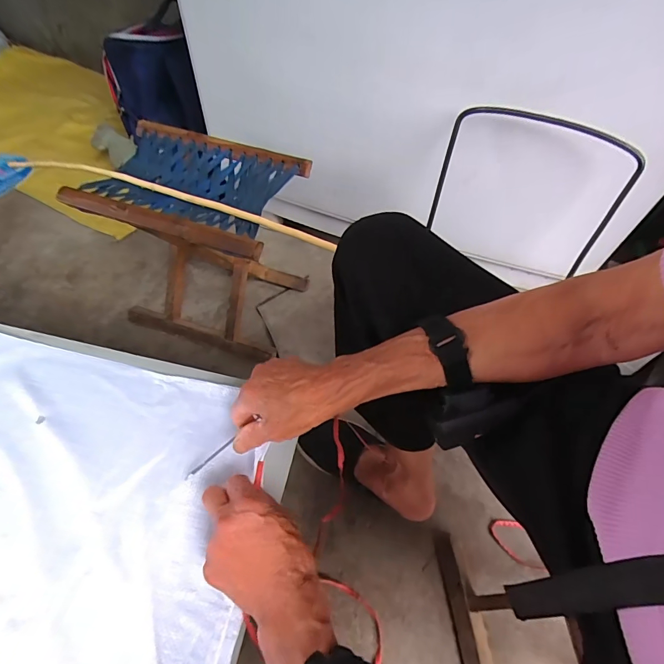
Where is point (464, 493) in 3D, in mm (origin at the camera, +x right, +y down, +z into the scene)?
(215, 262, 661)

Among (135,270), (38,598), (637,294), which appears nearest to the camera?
(637,294)

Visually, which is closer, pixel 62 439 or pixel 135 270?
pixel 62 439

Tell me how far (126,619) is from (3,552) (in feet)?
0.421

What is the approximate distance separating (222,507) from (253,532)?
0.114 ft

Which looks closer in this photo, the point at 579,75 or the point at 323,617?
the point at 323,617

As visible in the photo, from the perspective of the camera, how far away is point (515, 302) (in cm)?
32.2

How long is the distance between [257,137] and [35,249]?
540 millimetres

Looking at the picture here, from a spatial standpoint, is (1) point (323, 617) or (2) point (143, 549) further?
(2) point (143, 549)

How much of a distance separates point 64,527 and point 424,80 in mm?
693

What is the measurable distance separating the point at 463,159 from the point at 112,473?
604mm

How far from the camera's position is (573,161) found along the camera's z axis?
1.897ft

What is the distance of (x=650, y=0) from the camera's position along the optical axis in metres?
0.454

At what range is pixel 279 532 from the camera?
0.327m

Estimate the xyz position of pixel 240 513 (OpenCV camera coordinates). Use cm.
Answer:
(-7.4, 14.6, 32.7)

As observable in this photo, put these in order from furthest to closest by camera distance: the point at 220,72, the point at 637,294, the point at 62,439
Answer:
the point at 220,72 → the point at 62,439 → the point at 637,294

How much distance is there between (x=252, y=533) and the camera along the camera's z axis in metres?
0.321

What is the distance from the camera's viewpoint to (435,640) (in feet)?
1.843

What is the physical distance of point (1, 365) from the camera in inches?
17.93

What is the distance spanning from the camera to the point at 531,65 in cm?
54.1

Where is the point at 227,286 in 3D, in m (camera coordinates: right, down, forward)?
(-0.226, -0.099, 0.878)

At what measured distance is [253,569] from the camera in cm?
31.2

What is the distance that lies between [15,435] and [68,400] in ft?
0.180
